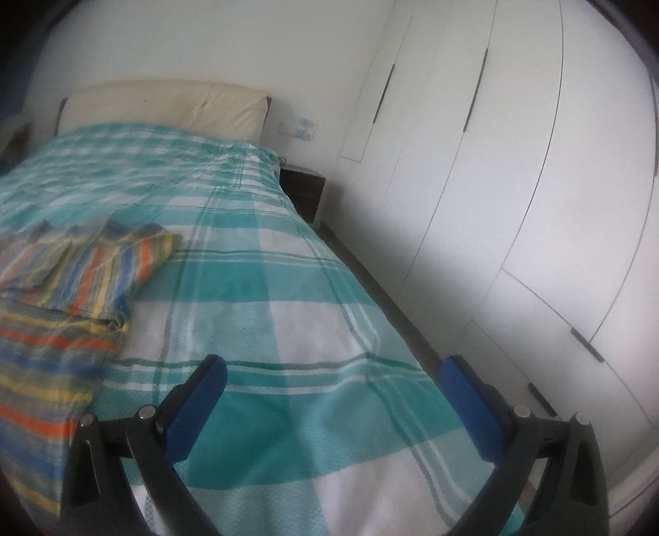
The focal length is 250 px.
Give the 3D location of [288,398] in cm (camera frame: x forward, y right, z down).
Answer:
(16.2, -3.1, 8.0)

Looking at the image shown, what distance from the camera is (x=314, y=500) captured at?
0.102m

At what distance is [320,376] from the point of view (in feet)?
0.616

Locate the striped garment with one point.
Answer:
(70, 297)

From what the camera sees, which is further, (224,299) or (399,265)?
(399,265)

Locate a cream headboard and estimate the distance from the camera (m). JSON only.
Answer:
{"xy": [165, 103], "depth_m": 0.989}

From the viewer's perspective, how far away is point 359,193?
4.979ft

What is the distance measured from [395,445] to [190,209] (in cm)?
44.7

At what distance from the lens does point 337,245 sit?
165.1 centimetres

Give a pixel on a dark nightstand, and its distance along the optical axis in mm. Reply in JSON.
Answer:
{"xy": [303, 192], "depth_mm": 1510}

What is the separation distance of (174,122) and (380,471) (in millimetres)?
1748

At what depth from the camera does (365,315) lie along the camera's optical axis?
268mm

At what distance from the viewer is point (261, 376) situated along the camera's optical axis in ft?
0.555

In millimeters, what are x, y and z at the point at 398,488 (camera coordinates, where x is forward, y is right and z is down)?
(114, 40, 126)

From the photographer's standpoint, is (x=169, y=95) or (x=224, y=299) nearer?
(x=224, y=299)

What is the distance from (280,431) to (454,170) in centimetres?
104.5

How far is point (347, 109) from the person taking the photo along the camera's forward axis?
1.619 metres

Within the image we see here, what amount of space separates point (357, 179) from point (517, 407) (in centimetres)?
164.8

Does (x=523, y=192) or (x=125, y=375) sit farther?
(x=523, y=192)

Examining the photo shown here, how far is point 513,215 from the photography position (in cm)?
63.9
